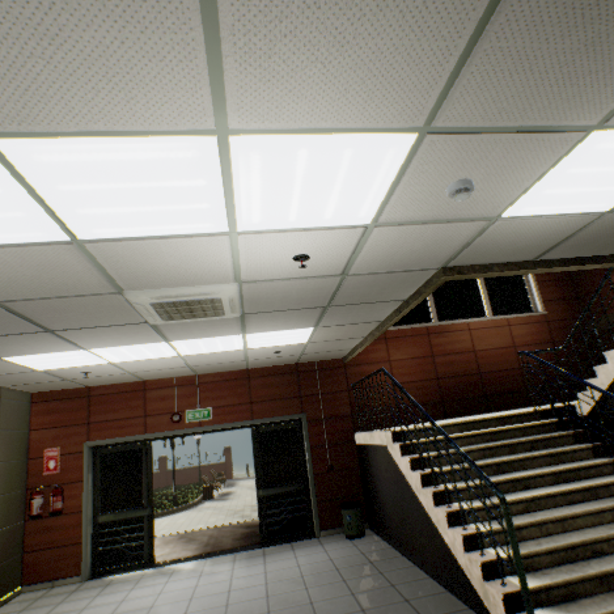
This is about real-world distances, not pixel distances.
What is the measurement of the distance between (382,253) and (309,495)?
20.6ft

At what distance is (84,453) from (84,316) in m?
4.82

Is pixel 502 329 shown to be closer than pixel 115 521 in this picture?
No

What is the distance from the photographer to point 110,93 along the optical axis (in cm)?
167

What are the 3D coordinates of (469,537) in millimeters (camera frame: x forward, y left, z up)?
(4226, -1666, -2356)

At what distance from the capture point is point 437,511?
15.6 ft

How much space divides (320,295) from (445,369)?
5631 millimetres

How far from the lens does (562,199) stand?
3.03 meters

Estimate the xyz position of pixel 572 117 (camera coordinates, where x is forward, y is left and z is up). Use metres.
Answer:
(2.14, -1.38, 0.99)

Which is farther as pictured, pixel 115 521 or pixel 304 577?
pixel 115 521

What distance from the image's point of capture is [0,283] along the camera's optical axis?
3.23 meters

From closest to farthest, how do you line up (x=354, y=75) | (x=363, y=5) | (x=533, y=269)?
(x=363, y=5)
(x=354, y=75)
(x=533, y=269)

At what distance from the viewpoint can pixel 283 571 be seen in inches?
243

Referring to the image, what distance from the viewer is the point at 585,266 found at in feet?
14.5

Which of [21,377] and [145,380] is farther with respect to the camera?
[145,380]

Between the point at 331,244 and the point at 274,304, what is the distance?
1.50 metres

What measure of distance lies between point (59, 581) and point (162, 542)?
2383 millimetres

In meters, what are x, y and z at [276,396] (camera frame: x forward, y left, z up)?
(8.50, 0.59, -1.81)

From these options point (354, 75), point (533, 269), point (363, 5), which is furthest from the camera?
point (533, 269)

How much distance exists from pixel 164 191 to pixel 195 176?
0.76 ft

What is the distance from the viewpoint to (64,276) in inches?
128

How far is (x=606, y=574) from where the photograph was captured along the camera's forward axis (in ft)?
12.2

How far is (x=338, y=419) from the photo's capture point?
8503 mm
